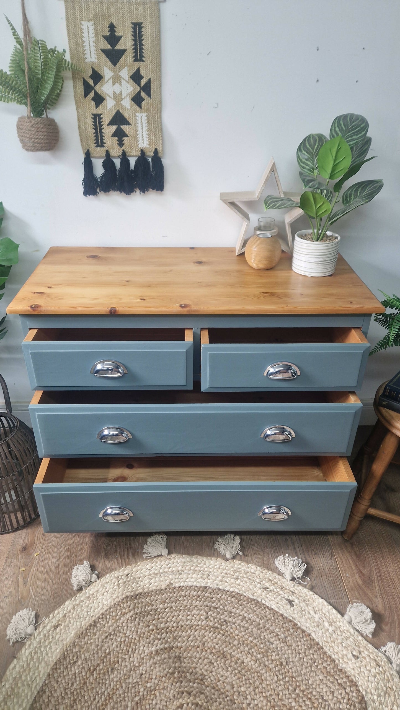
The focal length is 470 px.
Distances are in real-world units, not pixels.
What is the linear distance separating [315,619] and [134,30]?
163cm

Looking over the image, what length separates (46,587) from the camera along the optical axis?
4.31 feet

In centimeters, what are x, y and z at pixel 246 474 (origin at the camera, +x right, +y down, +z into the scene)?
(14, 36, 139)

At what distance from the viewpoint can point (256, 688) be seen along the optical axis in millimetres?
1112

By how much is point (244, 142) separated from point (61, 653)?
146 cm

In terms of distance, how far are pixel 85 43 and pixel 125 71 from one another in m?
0.12

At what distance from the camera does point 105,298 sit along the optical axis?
1186 millimetres

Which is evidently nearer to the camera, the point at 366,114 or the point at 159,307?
the point at 159,307

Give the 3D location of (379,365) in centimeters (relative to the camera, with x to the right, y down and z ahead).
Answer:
(69, 4, 180)

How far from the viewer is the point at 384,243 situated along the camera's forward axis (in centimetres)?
155

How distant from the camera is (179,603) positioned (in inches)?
50.1

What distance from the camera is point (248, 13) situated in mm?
1236

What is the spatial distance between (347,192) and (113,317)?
0.71 metres

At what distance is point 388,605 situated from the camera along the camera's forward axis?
1.29m

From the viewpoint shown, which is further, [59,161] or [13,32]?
[59,161]

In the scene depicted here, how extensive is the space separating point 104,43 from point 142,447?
109 cm

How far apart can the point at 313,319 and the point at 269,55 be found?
74 centimetres

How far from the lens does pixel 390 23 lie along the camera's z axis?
1.25 metres

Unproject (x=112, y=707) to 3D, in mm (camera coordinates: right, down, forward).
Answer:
(-201, 806, 1075)

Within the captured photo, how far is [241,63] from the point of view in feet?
4.23
